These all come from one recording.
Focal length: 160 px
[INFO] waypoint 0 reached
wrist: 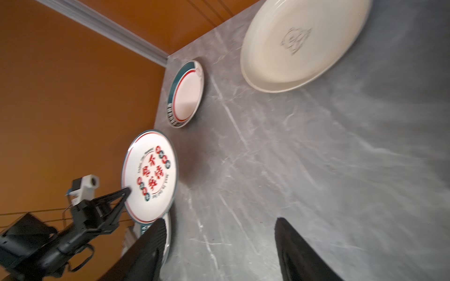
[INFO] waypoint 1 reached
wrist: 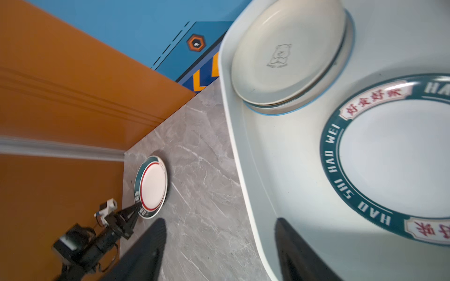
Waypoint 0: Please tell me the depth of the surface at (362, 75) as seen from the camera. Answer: 207 mm.
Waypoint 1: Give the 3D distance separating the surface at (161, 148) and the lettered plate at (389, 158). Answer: 599 mm.
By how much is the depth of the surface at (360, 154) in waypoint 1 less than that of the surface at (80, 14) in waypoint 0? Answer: 288 mm.
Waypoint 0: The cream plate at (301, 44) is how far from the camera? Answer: 269 mm.
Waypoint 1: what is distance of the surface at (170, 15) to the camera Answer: 322 mm.
